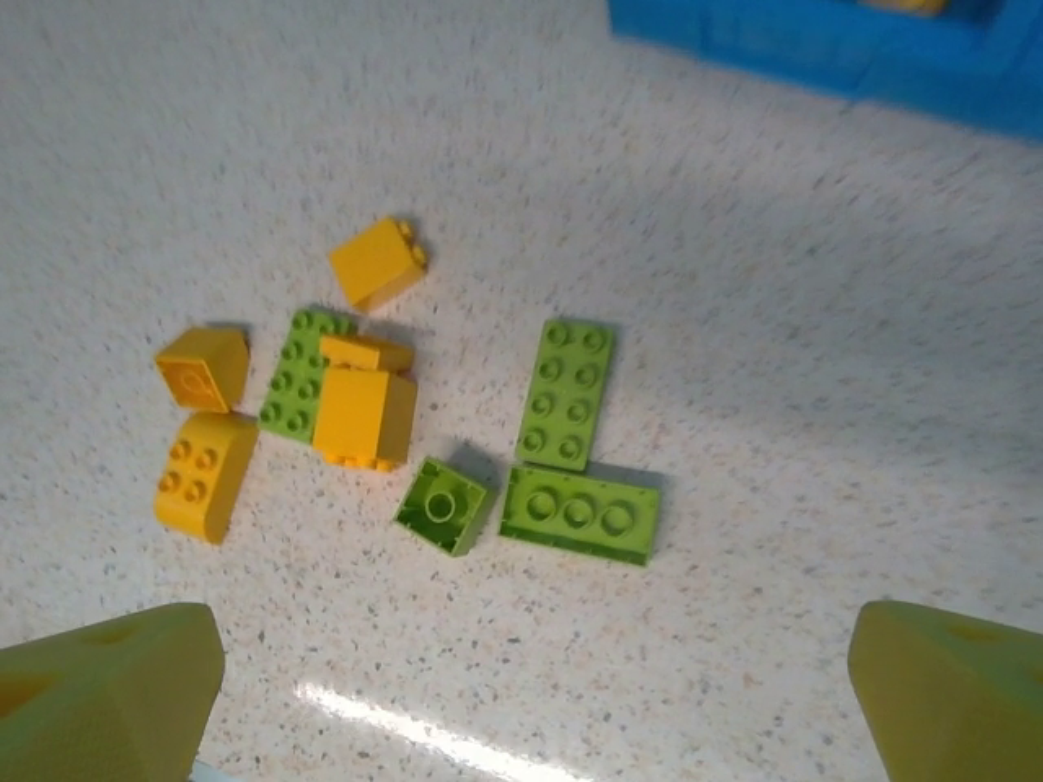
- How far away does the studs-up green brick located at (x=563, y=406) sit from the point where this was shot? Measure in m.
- 0.278 m.
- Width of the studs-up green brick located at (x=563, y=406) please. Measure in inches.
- 1.3 in.
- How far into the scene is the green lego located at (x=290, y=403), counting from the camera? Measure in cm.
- 31.1 cm.
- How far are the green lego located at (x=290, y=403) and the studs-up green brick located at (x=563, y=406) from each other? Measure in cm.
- 13.5 cm.
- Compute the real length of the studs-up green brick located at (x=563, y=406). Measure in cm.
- 6.4 cm.
